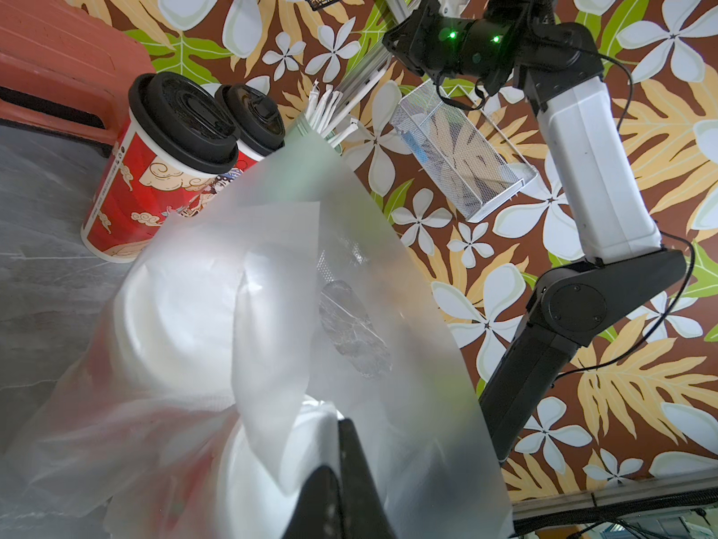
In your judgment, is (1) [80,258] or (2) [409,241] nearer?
(1) [80,258]

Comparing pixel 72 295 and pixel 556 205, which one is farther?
pixel 556 205

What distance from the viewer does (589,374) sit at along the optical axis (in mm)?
648

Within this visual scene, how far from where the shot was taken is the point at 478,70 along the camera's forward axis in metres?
0.367

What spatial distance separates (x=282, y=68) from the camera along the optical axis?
643mm

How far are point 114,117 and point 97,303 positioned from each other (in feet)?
0.679

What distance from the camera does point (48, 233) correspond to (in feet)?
0.862

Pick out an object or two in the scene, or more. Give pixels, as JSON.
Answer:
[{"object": "film", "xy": [326, 224]}]

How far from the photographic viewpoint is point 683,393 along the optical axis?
1.945ft

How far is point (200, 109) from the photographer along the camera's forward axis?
23.7cm

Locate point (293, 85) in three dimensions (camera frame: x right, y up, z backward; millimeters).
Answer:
(-158, 408, -699)

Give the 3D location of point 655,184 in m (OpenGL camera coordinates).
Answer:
(0.519, 0.141, -0.576)

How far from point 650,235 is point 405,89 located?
23.59 inches

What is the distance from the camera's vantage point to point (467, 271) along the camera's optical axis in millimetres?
727

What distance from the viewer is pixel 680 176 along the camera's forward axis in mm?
562

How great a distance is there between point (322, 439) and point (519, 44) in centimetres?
41.7

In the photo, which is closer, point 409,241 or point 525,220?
point 525,220

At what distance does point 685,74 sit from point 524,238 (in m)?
0.335
